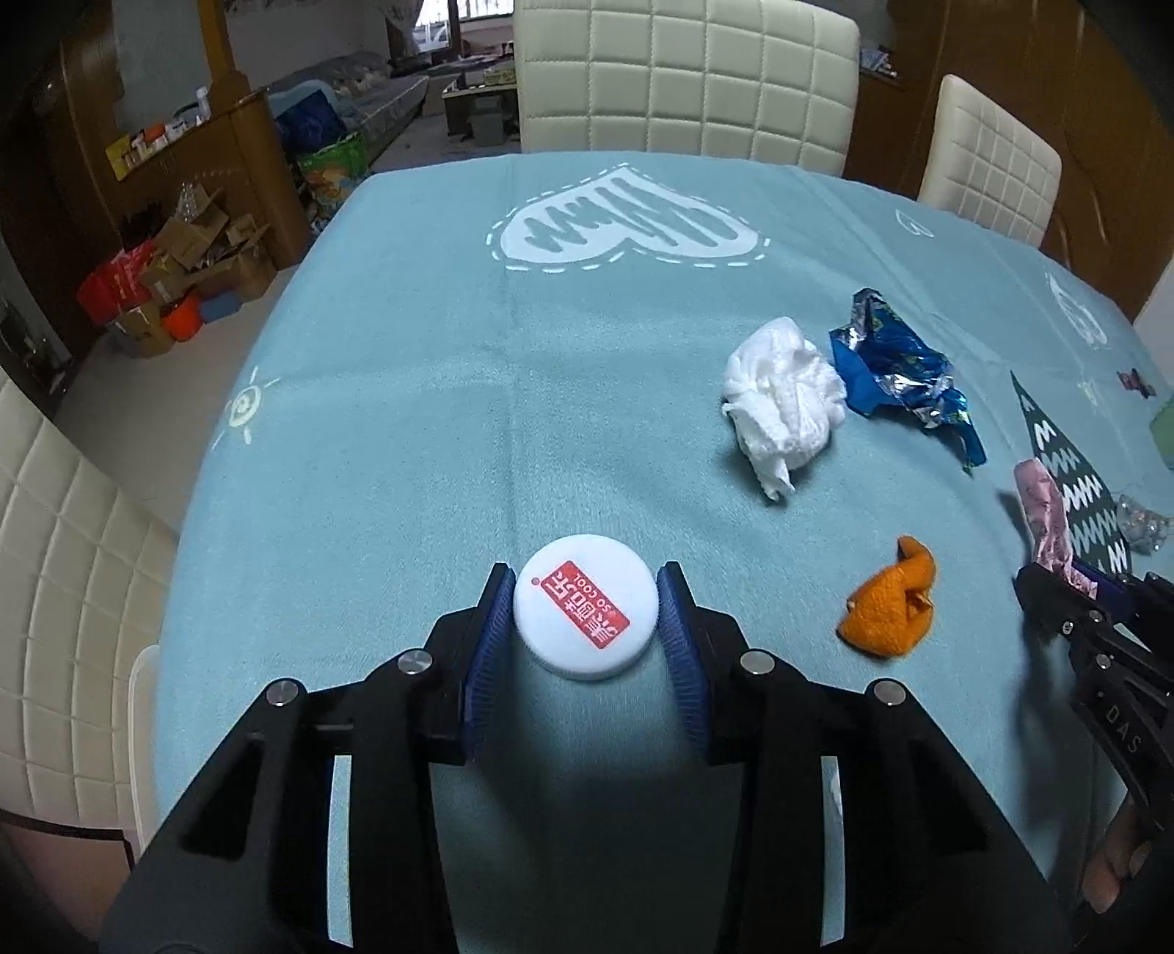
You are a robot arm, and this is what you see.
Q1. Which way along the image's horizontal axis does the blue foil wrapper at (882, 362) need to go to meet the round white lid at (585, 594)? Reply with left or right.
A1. left

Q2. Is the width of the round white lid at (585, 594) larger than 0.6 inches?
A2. yes

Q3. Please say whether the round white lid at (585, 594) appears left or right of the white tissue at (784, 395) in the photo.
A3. left

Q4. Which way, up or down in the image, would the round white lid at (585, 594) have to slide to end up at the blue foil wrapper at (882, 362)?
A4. up

